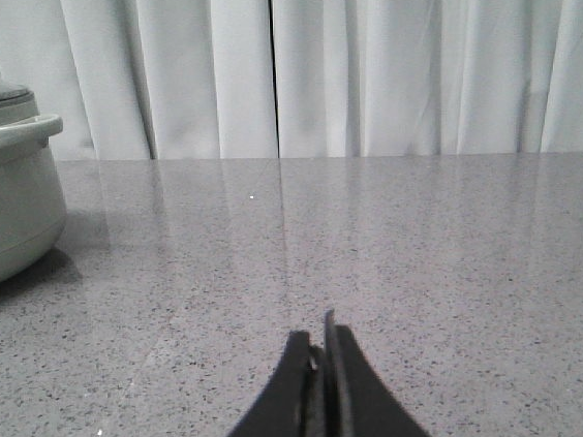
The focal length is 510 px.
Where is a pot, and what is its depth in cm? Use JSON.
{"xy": [24, 201], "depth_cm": 37.7}
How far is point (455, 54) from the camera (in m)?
0.71
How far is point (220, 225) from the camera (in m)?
0.51
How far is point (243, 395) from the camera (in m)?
0.27
